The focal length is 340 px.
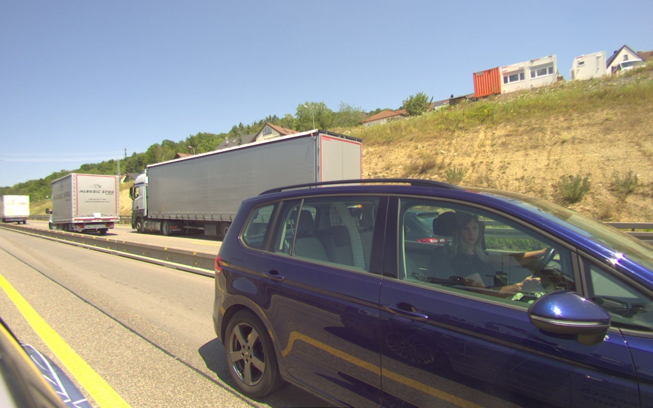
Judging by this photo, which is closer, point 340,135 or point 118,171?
point 340,135

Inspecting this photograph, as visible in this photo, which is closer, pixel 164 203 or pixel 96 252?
pixel 96 252

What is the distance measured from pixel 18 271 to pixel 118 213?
36.5 ft

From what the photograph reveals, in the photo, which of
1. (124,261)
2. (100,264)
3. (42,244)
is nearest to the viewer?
(100,264)

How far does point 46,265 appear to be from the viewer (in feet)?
31.1

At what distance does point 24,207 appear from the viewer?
130ft

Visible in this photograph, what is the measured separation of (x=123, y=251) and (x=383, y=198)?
10819 millimetres

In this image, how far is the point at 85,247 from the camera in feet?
43.0

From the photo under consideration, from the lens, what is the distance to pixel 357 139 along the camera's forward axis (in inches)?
462

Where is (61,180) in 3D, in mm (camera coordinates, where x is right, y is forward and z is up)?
(-14882, 19451, 1241)

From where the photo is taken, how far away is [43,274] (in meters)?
8.03

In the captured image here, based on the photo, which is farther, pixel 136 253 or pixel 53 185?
pixel 53 185

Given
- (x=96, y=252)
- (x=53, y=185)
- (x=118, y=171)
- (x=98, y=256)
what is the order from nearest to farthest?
(x=98, y=256) → (x=96, y=252) → (x=118, y=171) → (x=53, y=185)

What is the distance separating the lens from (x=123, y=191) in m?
19.3

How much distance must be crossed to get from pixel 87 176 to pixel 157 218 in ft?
13.1

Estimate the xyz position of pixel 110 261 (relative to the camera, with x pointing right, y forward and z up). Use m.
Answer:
(-6.19, 9.96, -1.69)

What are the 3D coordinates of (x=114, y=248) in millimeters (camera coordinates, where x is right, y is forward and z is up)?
(-6972, 11436, -1505)

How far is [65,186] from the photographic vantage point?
61.9ft

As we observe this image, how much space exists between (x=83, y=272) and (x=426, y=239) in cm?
861

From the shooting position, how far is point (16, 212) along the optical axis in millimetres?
39004

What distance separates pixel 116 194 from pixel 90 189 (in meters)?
1.24

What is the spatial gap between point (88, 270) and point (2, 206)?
1759 inches

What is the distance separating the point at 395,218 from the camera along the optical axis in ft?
6.67
